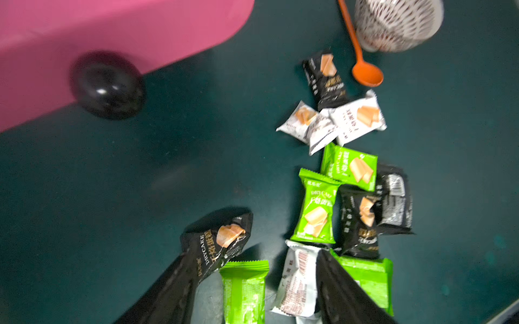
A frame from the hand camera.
Suppose the white patterned bowl at pixel (x=384, y=33) gets bumped leftward in the photo. Does that move it toward the centre?
[1] no [2] yes
Answer: [2] yes
Treating the image as a 2D array with row 0 at the bottom, is the black cookie packet at pixel (x=393, y=207) in a lower-numbered row than the white cookie packet at pixel (x=357, y=117)?
[1] yes [2] no
Answer: [1] yes
If someone wants to set a spoon beside the black cookie packet at pixel (x=393, y=207) on the side opposite the gripper, which side, left or right, in the camera's view should they use?
[1] right [2] left
Answer: [1] right
